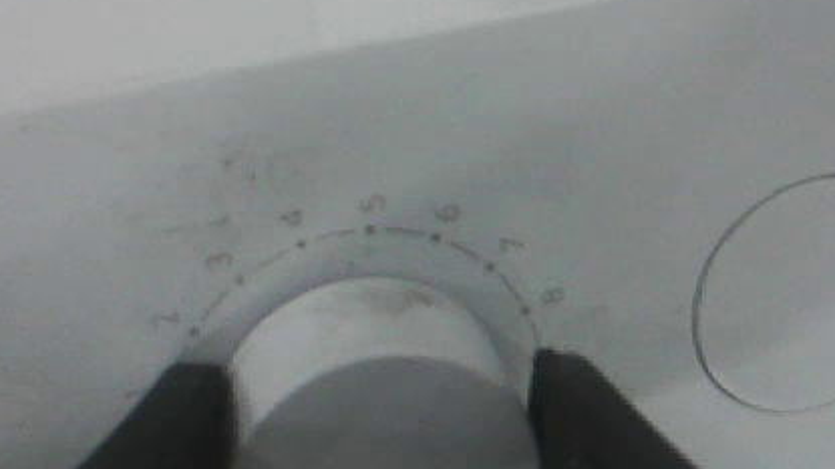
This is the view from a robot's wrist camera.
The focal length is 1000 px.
Q: how far forward along the gripper's pointing direction is the round button near 815,286 relative to the finger tips
A: 1.8 centimetres.
Q: hand lined up w/ the round button near 815,286 to within 3.9 centimetres?
A: No.
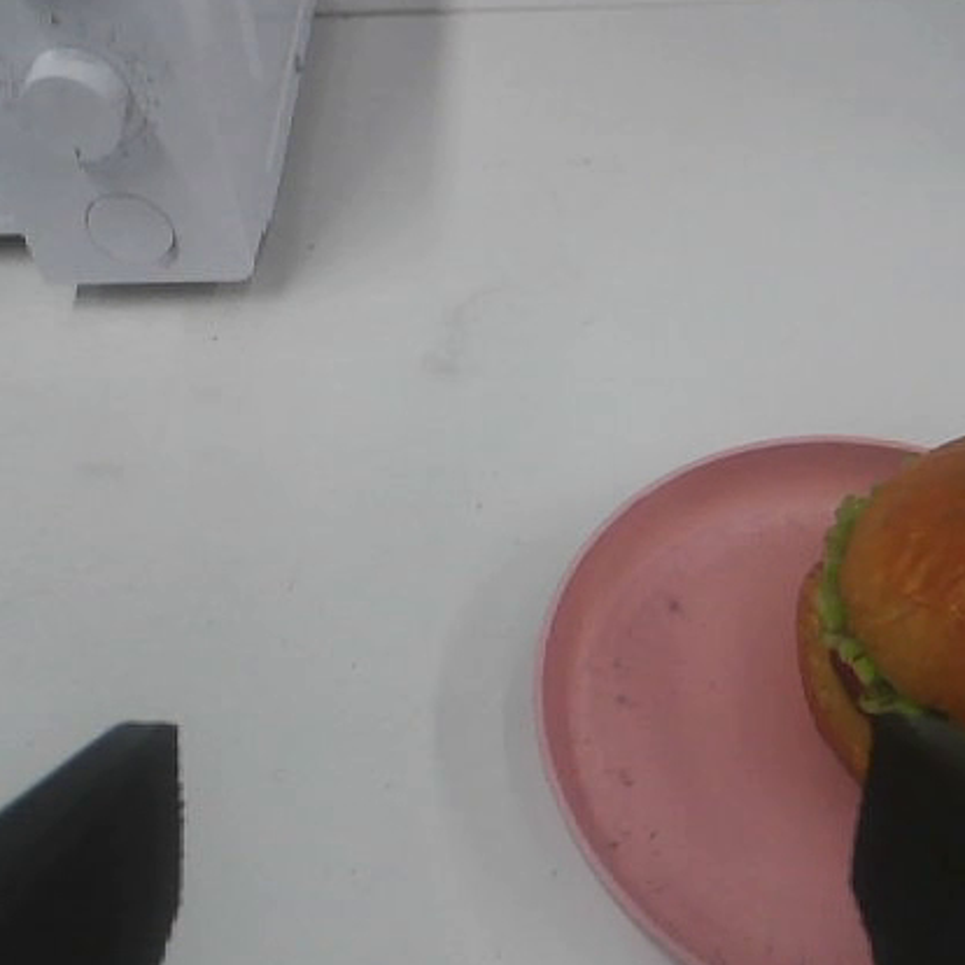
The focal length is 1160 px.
Q: how far forward along the gripper's pointing direction is the microwave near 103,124 relative to the finger tips
A: 35.7 centimetres.
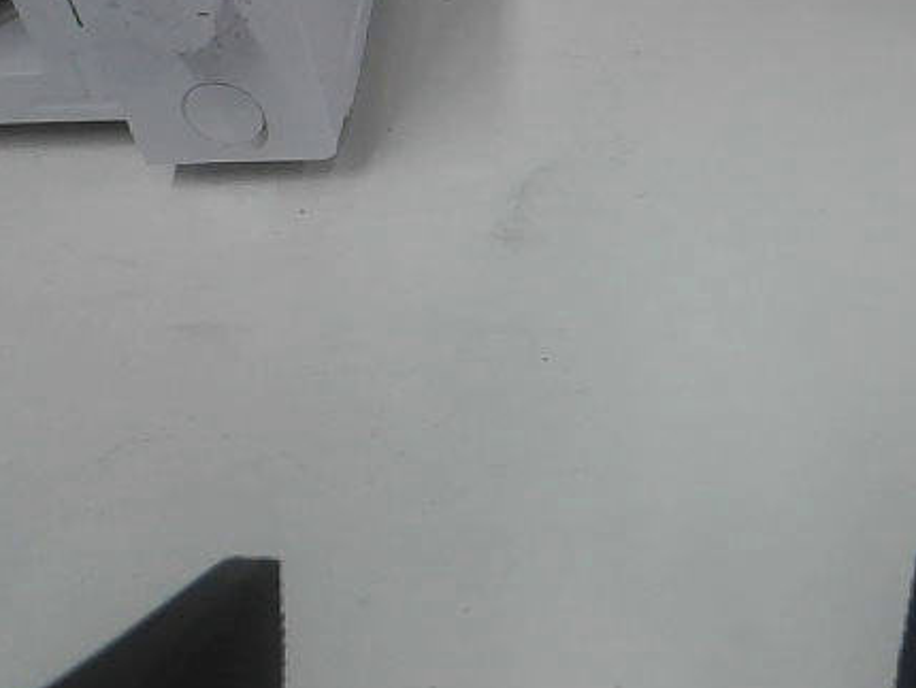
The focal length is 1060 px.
Q: how far forward along the gripper's pointing direction is the round button near 173,1 relative to the finger tips
A: 35.6 centimetres.
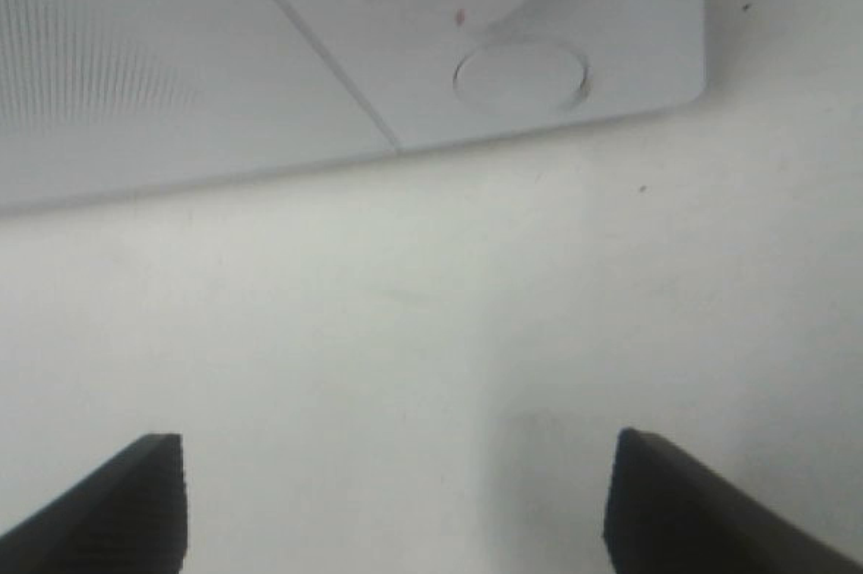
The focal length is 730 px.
Q: how far forward along the gripper's pointing direction is the round button near 526,79 relative to the finger tips
A: 11.3 centimetres.
